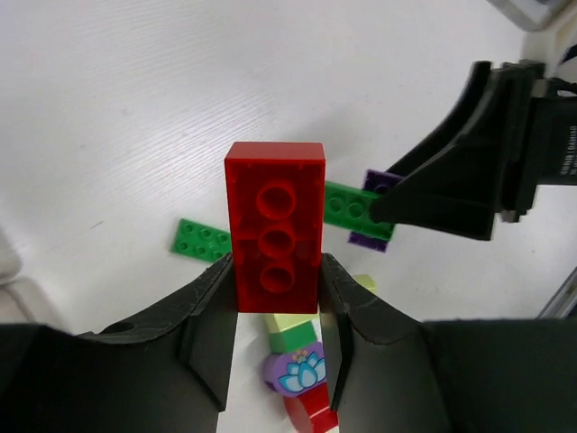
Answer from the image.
**Question:** Can the hand, opened 1.3 centimetres, get around the red brick at x=275, y=216?
**Answer:** No.

**Question:** The red brick at x=275, y=216, length end to end, in centimetres?
**Answer:** Approx. 6.6 centimetres.

